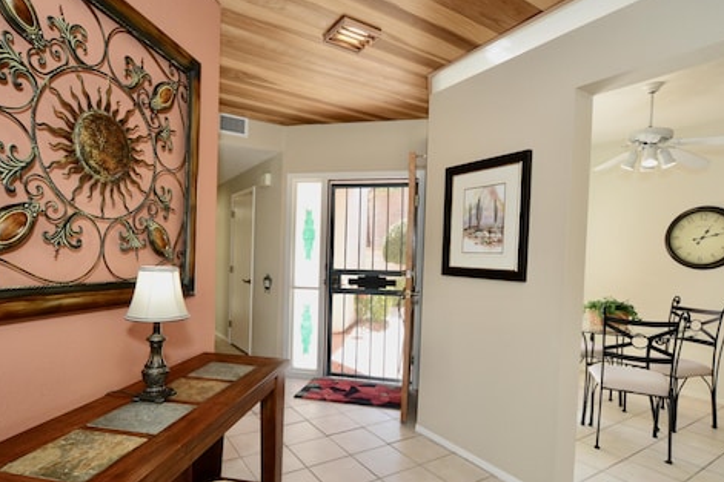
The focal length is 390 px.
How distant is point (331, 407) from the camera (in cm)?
323

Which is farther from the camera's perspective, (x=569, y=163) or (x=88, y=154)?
(x=569, y=163)

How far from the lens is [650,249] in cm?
423

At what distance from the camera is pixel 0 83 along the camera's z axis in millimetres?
1008

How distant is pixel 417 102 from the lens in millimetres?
3452

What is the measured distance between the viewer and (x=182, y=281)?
1.75 metres

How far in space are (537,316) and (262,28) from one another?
7.51ft

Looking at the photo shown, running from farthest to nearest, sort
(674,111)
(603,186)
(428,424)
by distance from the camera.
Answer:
(603,186) → (674,111) → (428,424)

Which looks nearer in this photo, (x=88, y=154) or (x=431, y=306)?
(x=88, y=154)

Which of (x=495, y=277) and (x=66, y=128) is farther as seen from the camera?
(x=495, y=277)

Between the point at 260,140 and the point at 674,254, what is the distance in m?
4.32

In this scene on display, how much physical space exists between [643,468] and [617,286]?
251 centimetres

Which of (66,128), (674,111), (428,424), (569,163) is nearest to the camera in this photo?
(66,128)

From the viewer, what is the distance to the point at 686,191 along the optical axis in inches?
159

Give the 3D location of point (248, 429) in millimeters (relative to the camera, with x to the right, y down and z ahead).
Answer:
(-838, 1387, 2738)

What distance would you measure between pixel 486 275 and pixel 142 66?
6.67 ft

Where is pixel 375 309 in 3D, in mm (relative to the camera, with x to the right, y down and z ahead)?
(134, 718, 3975)

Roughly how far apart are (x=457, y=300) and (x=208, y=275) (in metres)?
1.59

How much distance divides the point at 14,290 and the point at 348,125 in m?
3.34

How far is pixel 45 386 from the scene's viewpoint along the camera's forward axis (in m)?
1.12

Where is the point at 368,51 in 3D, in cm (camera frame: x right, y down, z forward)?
(3, -123, 266)

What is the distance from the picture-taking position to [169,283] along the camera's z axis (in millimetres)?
1322

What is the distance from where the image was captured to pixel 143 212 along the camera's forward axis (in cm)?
152
